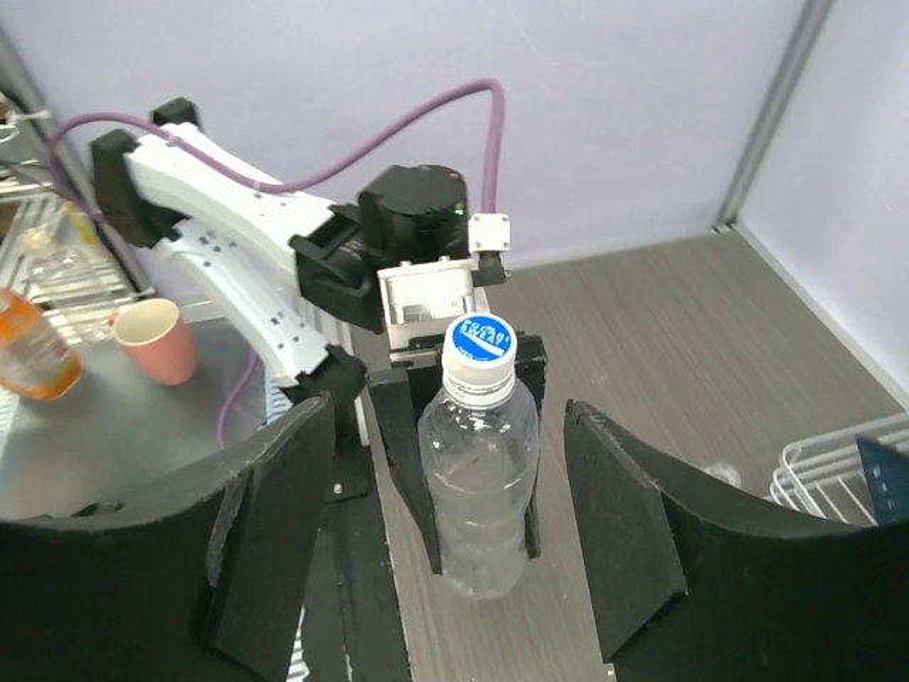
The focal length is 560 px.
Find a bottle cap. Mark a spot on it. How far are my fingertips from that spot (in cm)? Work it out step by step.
Where the fingertips would meet: at (446, 407), depth ≈ 14.9 cm
Bottle cap: at (480, 341), depth ≈ 21.9 cm
Forward = object depth - fingertip depth = 21.9 - 14.9 = 7.0 cm
Right of the fingertips ≈ 1.2 cm
Down from the fingertips ≈ -1.7 cm
Total distance = √(forward² + right² + down²) = √(7.0² + 1.2² + (-1.7)²) = 7.3 cm
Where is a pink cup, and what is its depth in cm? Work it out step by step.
Position in the image: (149, 330)
Edge pixels: (130, 305), (192, 376)
Apparent size = √((192 - 130)² + (376 - 305)²) = 94 px
Physical size ≈ 12.3 cm
Depth = focal length · physical size / apparent size = 560 · 12.3 / 94 = 73.3 cm
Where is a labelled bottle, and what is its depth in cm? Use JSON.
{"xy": [480, 422], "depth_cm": 23.5}
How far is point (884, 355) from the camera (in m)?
0.784
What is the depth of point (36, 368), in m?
0.715
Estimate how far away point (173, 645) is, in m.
0.069
